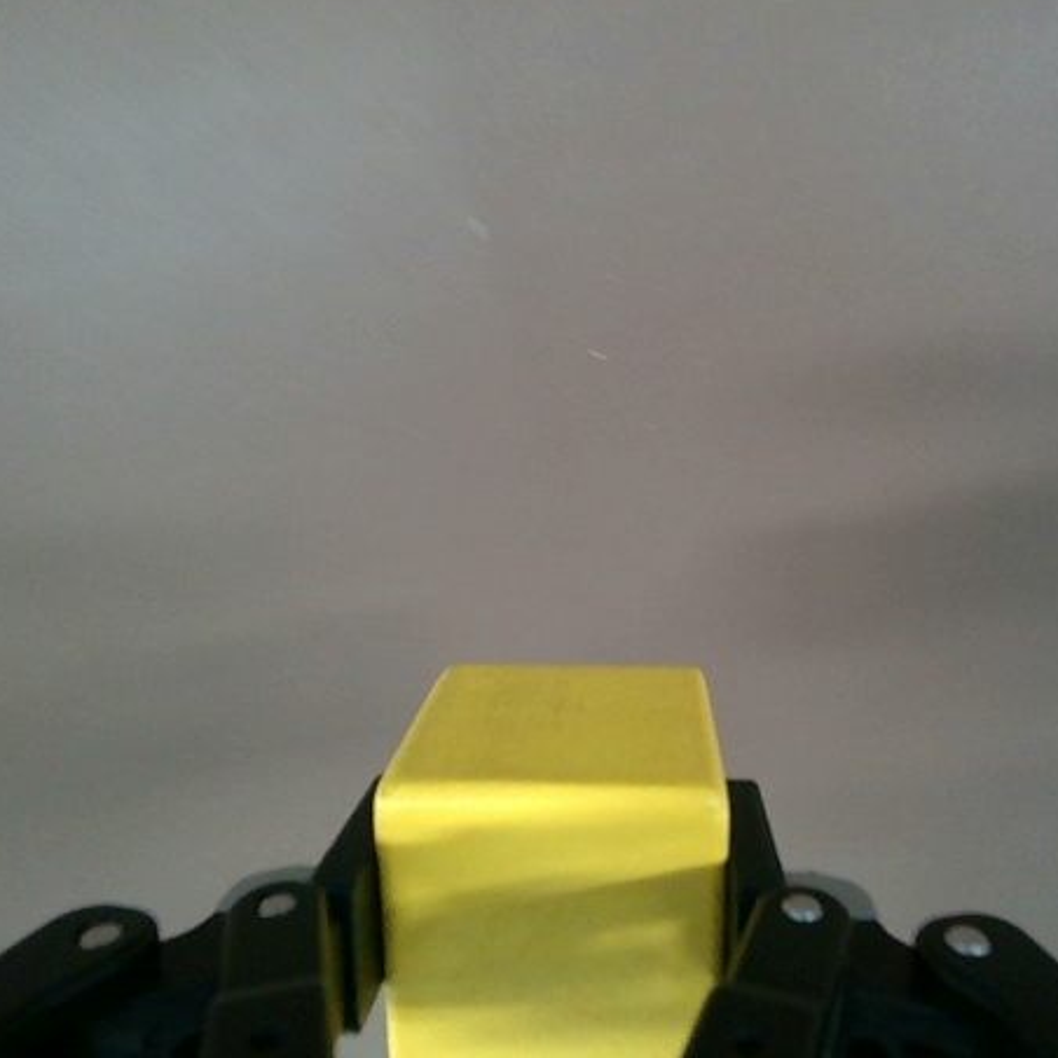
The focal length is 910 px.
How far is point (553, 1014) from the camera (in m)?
0.14
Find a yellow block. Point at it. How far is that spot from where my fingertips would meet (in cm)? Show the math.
Where the fingertips would meet: pixel (570, 829), depth ≈ 16.4 cm
Yellow block: pixel (548, 801), depth ≈ 13.0 cm
Forward = object depth - fingertip depth = 13.0 - 16.4 = -3.4 cm
Right of the fingertips ≈ -0.1 cm
Down from the fingertips ≈ -1.6 cm
Distance = sqrt(forward^2 + right^2 + down^2) = sqrt((-3.4)^2 + (-0.1)^2 + (-1.6)^2) = 3.8 cm
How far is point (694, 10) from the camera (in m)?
0.34
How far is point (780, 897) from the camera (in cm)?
11.7
